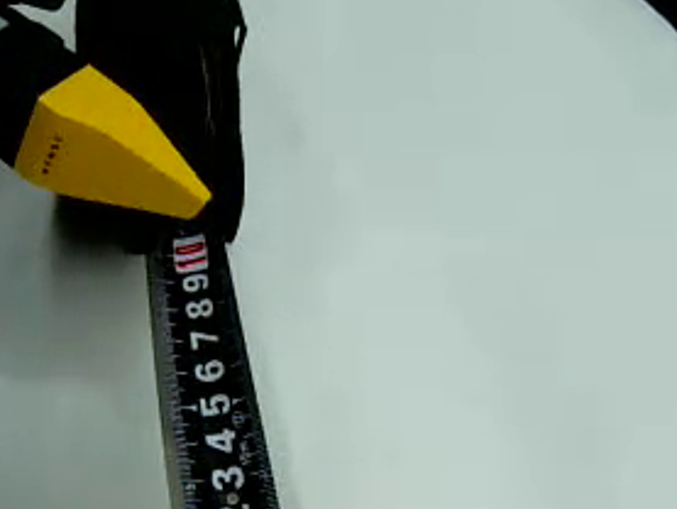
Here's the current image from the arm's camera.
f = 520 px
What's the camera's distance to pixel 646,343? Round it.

17 cm.

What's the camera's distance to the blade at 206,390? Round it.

12 cm.

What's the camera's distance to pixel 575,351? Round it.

17 cm.

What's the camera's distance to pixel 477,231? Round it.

19 cm.

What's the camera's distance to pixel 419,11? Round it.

27 cm.

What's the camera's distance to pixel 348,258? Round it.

17 cm.

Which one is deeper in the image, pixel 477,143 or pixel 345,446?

Pixel 477,143.

